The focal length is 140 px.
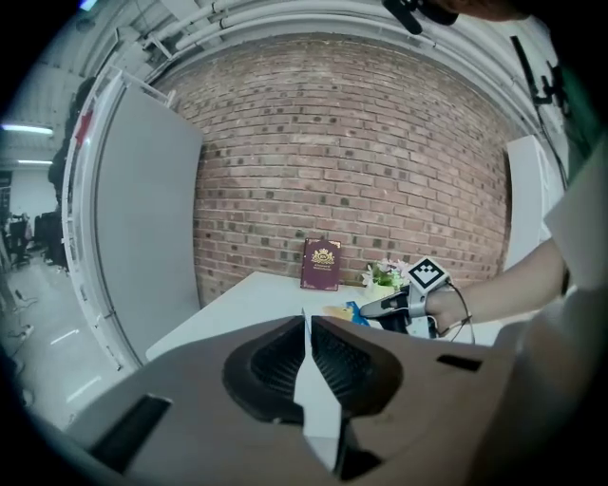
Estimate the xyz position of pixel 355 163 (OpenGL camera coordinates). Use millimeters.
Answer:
(241, 376, -611)

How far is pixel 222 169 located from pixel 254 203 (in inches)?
11.37

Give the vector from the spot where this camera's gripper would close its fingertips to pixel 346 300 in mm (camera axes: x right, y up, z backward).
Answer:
(161, -186, -443)

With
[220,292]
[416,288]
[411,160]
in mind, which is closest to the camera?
[416,288]

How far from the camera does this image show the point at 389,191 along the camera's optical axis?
61.2 cm

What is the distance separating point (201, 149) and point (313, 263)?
3.117ft

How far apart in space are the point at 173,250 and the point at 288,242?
58.4cm

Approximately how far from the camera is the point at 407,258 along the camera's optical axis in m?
0.648

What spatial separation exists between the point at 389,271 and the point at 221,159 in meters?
1.002

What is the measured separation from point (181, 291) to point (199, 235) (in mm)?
344

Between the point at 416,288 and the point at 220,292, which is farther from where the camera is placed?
the point at 220,292

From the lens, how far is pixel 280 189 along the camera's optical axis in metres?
0.669

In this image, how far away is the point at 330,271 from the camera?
603 millimetres

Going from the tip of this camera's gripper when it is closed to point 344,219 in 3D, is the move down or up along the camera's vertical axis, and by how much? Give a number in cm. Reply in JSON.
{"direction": "up", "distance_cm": 16.1}

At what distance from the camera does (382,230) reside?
2.115 feet

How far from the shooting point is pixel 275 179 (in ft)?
2.182

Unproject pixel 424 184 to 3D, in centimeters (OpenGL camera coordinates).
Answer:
(61.2, 29.9, -58.2)

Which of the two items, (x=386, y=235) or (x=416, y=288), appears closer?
(x=416, y=288)

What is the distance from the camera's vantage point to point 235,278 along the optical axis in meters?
0.772

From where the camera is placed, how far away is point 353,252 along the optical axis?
676mm

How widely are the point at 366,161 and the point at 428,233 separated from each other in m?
0.492

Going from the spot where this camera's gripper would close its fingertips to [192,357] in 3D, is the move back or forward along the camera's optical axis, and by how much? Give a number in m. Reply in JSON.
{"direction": "back", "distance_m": 0.068}

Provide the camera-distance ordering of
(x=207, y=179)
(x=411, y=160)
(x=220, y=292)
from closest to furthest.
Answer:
(x=411, y=160) → (x=207, y=179) → (x=220, y=292)

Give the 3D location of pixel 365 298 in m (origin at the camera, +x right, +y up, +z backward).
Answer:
(0.261, -0.244, -0.571)

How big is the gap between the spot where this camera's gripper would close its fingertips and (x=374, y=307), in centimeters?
23.0

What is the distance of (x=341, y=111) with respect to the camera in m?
0.571

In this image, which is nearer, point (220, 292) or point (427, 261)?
point (427, 261)
